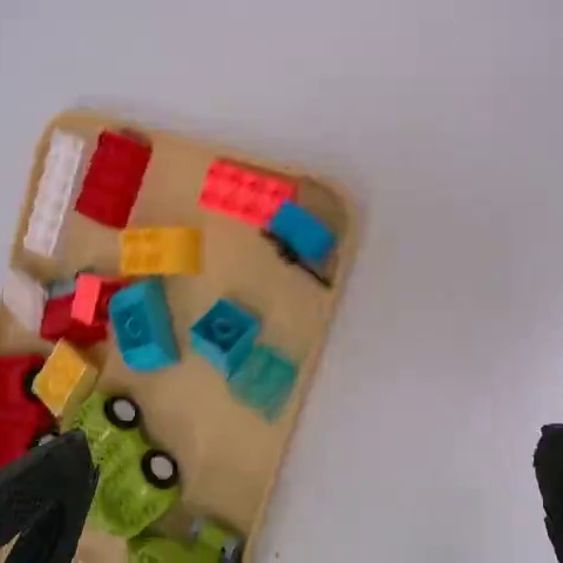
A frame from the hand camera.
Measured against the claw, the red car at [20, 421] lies left.
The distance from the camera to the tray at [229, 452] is 0.31 meters.
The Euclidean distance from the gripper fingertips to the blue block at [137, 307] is 0.25 meters.
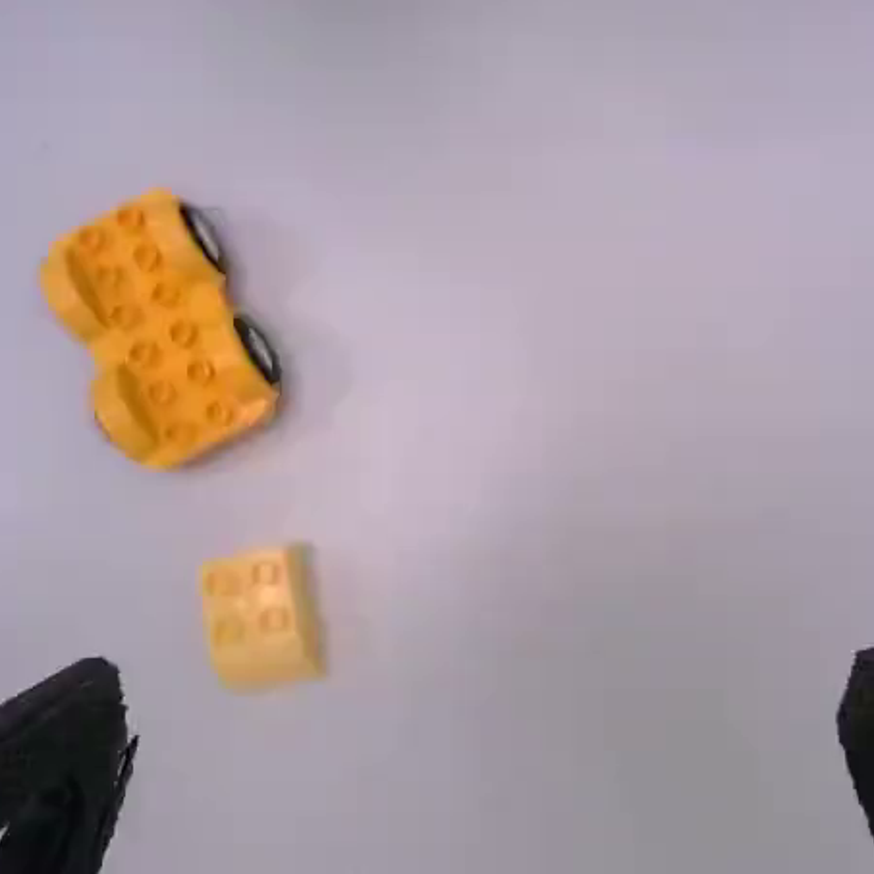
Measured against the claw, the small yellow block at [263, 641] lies left.
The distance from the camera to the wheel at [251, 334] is 0.27 meters.
